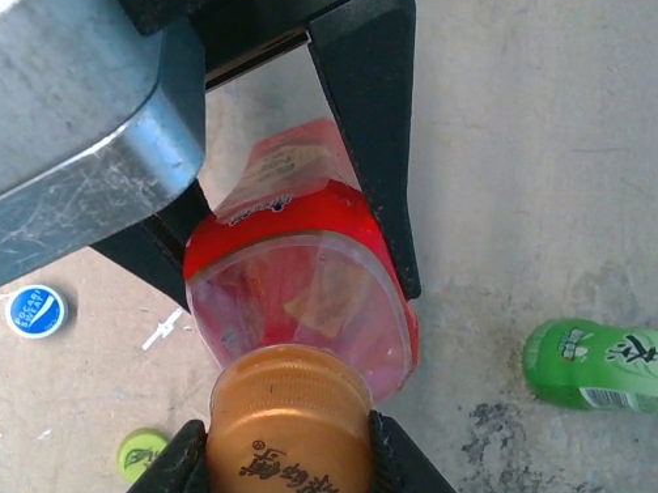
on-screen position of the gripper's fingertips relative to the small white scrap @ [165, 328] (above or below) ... Below.
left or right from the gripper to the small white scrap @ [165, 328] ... Left.
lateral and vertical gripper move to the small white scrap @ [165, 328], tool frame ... Left: 7.4 centimeters; down: 10.1 centimeters.
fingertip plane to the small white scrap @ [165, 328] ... 18.6 centimeters.
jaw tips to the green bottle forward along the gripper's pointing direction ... 20.2 centimeters.
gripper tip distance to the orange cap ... 1.3 centimeters.
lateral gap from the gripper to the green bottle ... Right: 19.5 centimeters.
